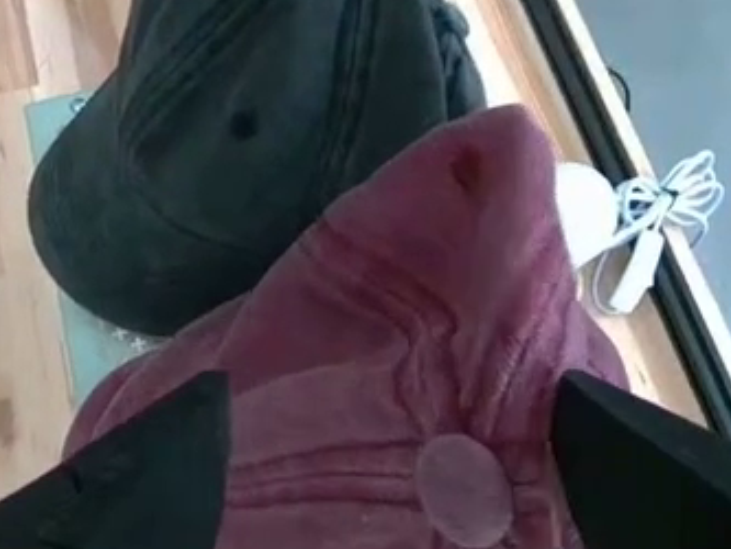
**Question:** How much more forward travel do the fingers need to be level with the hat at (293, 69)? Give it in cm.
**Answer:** The hat at (293, 69): 13.9 cm.

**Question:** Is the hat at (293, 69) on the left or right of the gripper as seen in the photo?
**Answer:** My answer: left.

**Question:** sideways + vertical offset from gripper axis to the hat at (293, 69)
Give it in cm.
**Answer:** Move the gripper 2.4 cm left and 3.7 cm up.

